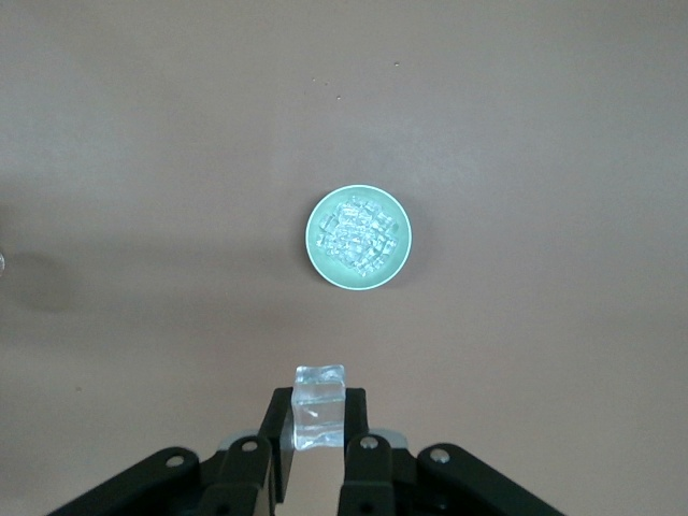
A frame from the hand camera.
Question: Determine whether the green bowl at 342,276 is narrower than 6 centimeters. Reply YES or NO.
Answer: NO

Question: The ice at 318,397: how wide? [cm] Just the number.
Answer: 1.8

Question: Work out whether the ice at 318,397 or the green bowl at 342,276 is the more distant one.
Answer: green bowl

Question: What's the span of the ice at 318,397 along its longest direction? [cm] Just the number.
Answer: 2.7

